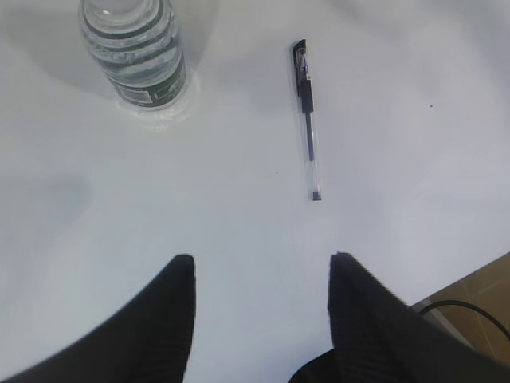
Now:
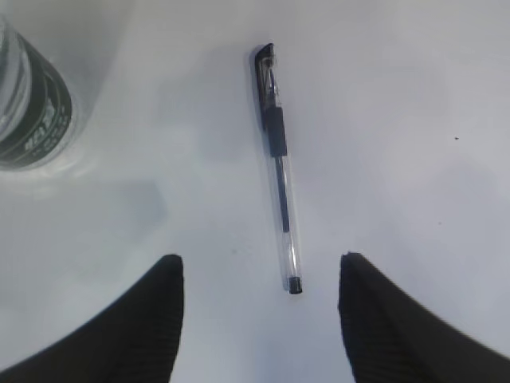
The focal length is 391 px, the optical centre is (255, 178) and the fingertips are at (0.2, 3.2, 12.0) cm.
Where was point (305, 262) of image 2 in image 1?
[324, 182]
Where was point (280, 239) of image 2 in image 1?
[306, 166]
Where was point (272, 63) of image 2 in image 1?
[305, 52]
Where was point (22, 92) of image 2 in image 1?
[176, 60]
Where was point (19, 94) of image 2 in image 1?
[174, 60]
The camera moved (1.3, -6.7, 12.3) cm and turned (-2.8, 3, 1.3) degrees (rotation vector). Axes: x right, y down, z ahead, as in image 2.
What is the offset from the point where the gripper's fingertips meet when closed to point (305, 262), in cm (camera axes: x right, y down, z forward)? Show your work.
Match in image 1: (324, 182)
Lens distortion: small
Without the rotation = (324, 182) rotated by (2.8, -3, -1.3) degrees = (303, 162)
Shift in y = 162 - 262 = -100 px
Pixels from centre = 162 - 178 = -16 px
Depth = (focal length * move down - pixels from centre * move ahead) / shift = (391 * (-6.7) - (-16) * 12.3) / (-100) = (-2619.7 - (-196.8)) / (-100) = -2422.9 / (-100) = 24.2 cm
Right of the camera = (x - centre x) * depth / focal length = (305 - 255) * 24.2 / 391 = 3.1 cm
Down from the camera = (y - centre y) * depth / focal length = (262 - 178) * 24.2 / 391 = 5.2 cm
Offset = (right, down, depth) - fingertips = (3.1, 5.2, 24.2) - (0.2, 3.2, 12.0) = (2.9, 2.0, 12.2) cm
Between the fingers? no
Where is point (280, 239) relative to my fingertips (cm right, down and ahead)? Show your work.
Match in image 1: (306, 166)
Lens distortion: small
Without the rotation = (306, 166) rotated by (2.8, -3, -1.3) degrees = (285, 146)
Shift in y = 146 - 239 = -93 px
Pixels from centre = 146 - 178 = -32 px
Depth = (focal length * move down - pixels from centre * move ahead) / shift = (391 * (-6.7) - (-32) * 12.3) / (-93) = (-2619.7 - (-393.6)) / (-93) = -2226.1 / (-93) = 23.9 cm
Right of the camera = (x - centre x) * depth / focal length = (280 - 255) * 23.9 / 391 = 1.5 cm
Down from the camera = (y - centre y) * depth / focal length = (239 - 178) * 23.9 / 391 = 3.7 cm
Offset = (right, down, depth) - fingertips = (1.5, 3.7, 23.9) - (0.2, 3.2, 12.0) = (1.3, 0.5, 11.9) cm
Between the fingers? no
